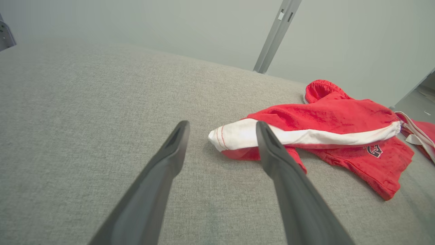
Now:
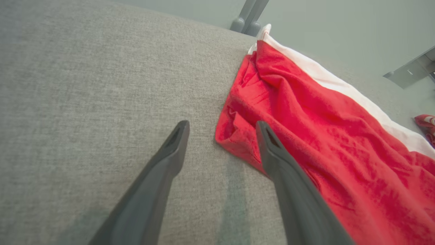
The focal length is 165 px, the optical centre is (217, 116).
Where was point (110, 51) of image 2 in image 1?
[203, 70]
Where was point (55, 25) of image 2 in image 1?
[182, 62]
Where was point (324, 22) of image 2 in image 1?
[316, 68]
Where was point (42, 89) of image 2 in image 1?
[187, 77]
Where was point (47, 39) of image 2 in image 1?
[182, 66]
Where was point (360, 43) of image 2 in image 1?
[353, 81]
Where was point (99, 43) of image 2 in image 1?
[199, 68]
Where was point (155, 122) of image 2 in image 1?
[224, 89]
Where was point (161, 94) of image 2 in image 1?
[224, 83]
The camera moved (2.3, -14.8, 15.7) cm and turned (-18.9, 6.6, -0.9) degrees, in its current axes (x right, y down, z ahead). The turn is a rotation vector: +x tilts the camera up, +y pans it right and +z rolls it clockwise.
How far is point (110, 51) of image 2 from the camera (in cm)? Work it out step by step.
Same point in image 1: (203, 70)
Lens distortion: small
Without the rotation = (203, 70) rotated by (18.9, -6.6, 0.9) degrees = (181, 1)
Disparity in x = 181 - 110 = 71 px
Pixels from centre = 181 - 217 = -36 px
Depth = (focal length * move right - pixels from centre * move ahead) / disparity = (165 * 2.3 - (-36) * 15.7) / 71 = (379.5 - (-565.2)) / 71 = 944.7 / 71 = 13.3 cm
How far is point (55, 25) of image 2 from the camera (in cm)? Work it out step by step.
Same point in image 1: (182, 62)
Lens distortion: too large to triangulate
Estimated depth ~ 12.4 cm
